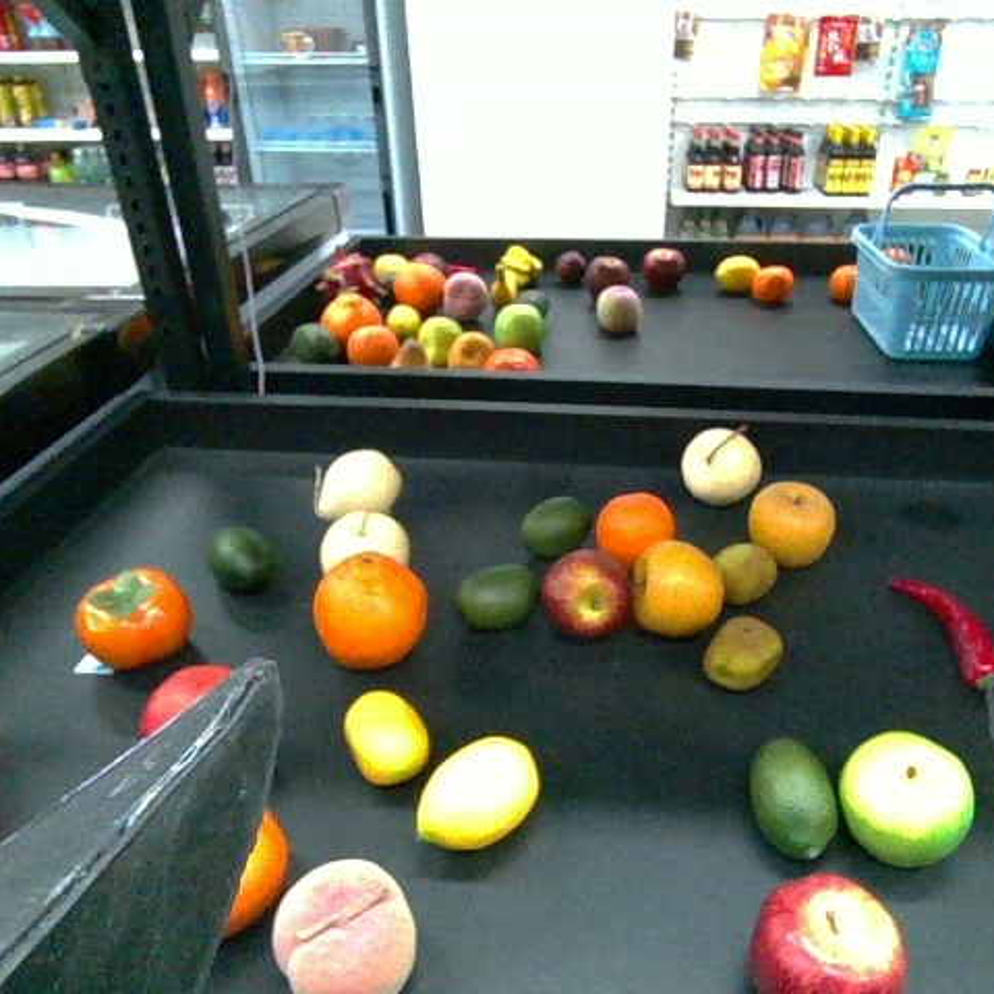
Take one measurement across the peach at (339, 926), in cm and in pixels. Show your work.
Real size ~ 7.8 cm
Opposite edges: (274, 926), (415, 926)
Apparent size = 415 - 274 = 141 px
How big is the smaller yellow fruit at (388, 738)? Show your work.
Real size ~ 7.6 cm
Opposite edges: (365, 692), (408, 779)
Apparent size = sqrt((408 - 365)**2 + (779 - 692)**2) = 97 px
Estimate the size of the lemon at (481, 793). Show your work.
Real size ~ 9.0 cm
Opposite edges: (431, 844), (526, 748)
Apparent size = sqrt((526 - 431)**2 + (844 - 748)**2) = 135 px
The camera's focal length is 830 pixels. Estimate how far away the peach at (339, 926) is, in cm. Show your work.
Depth = focal length * real size / apparent size = 830 * 7.8 / 141 = 45.9 cm
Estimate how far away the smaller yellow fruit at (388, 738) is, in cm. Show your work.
Depth = focal length * real size / apparent size = 830 * 7.6 / 97 = 65.0 cm
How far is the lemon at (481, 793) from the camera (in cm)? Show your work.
Depth = focal length * real size / apparent size = 830 * 9.0 / 135 = 55.3 cm
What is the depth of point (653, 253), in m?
1.885
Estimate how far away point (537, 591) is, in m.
0.825
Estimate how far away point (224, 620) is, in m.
0.788
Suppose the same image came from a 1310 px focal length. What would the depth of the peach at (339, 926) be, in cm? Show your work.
Depth = focal length * real size / apparent size = 1310 * 7.8 / 141 = 72.5 cm
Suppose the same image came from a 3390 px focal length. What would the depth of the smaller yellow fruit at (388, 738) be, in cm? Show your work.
Depth = focal length * real size / apparent size = 3390 * 7.6 / 97 = 265.6 cm
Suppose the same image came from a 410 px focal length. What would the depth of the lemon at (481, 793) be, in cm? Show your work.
Depth = focal length * real size / apparent size = 410 * 9.0 / 135 = 27.3 cm
